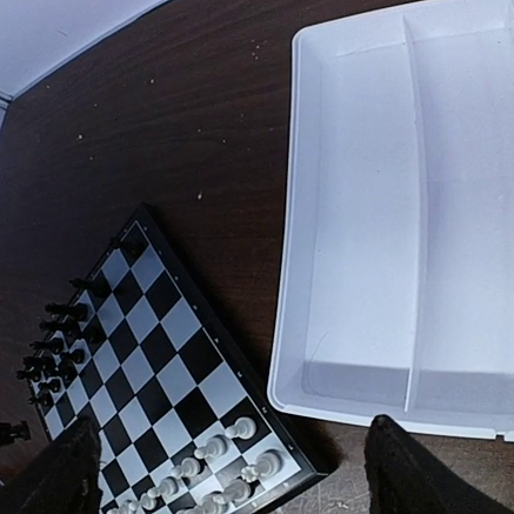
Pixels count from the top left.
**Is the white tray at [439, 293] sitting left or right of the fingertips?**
Right

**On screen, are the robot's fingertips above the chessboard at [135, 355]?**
No

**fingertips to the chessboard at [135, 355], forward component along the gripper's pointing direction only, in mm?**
196 millimetres

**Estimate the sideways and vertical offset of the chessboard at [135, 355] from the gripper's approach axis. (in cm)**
Left 8.2 centimetres and down 14.7 centimetres

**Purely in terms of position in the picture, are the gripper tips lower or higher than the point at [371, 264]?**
Lower

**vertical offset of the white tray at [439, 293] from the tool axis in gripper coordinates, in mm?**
Down 35 millimetres

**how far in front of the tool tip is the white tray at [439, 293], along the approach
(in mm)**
120 millimetres

